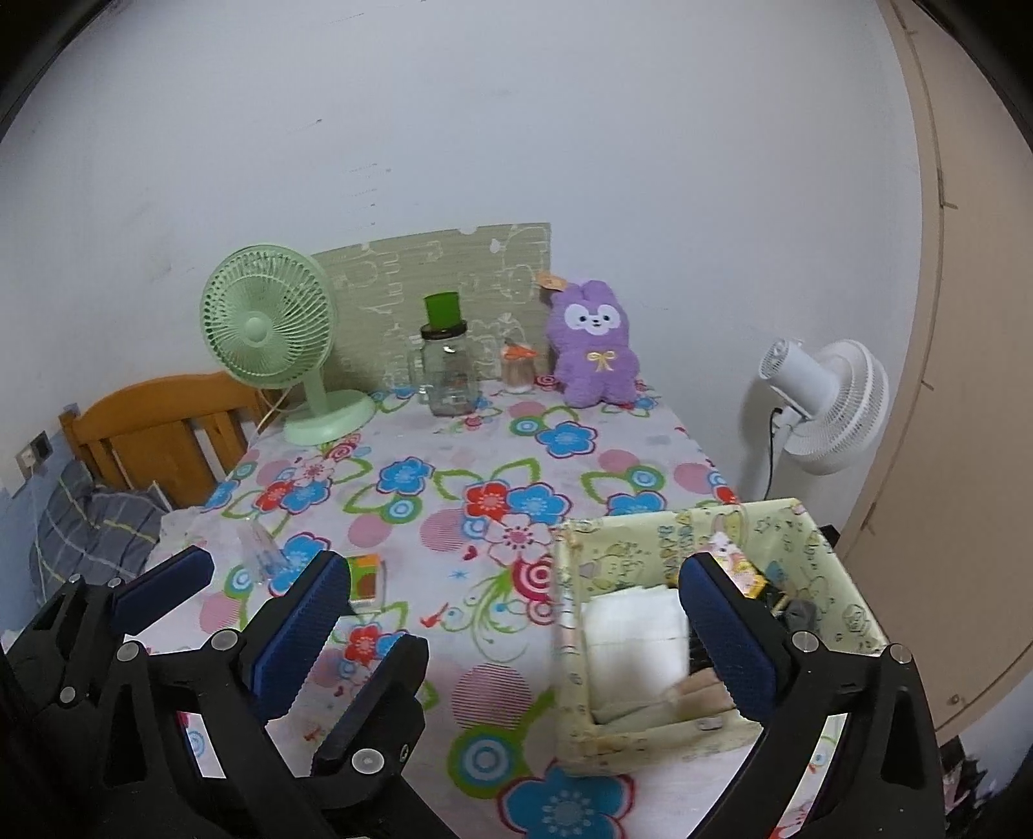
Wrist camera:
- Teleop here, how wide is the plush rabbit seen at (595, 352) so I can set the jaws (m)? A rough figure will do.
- Around 0.12 meters.
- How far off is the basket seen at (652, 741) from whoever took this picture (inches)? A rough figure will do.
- Around 5 inches.
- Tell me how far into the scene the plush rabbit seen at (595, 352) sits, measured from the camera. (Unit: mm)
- Around 587 millimeters.
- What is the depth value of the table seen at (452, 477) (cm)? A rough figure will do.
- Around 48 centimeters.
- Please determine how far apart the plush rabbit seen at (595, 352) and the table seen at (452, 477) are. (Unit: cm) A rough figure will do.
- Around 29 centimeters.
